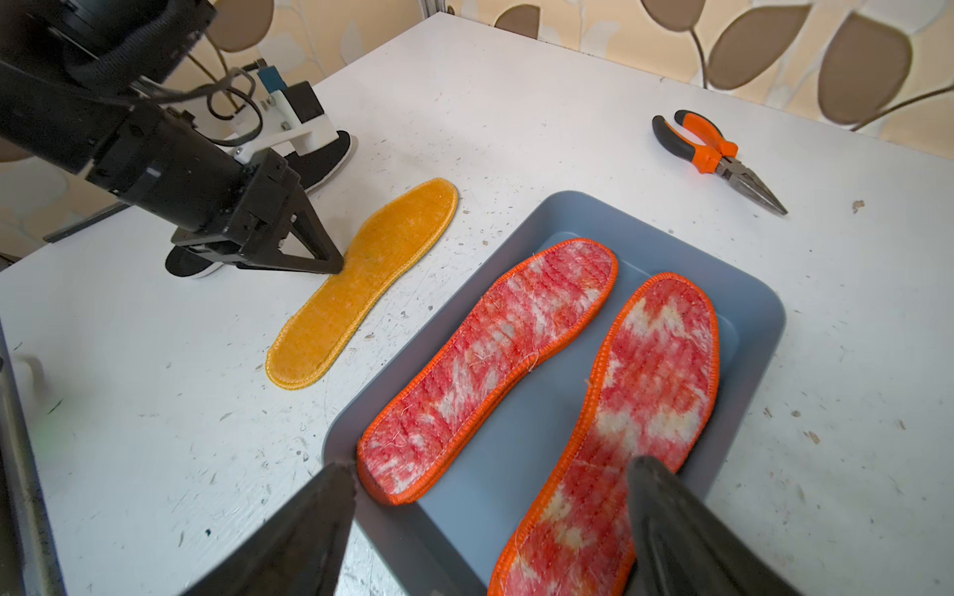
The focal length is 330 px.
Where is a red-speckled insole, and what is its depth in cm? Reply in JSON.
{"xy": [544, 301], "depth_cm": 26.0}
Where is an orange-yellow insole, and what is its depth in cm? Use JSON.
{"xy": [405, 226], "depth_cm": 34.1}
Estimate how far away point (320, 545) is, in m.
0.084
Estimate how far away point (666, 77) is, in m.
0.445
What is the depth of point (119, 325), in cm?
31.5
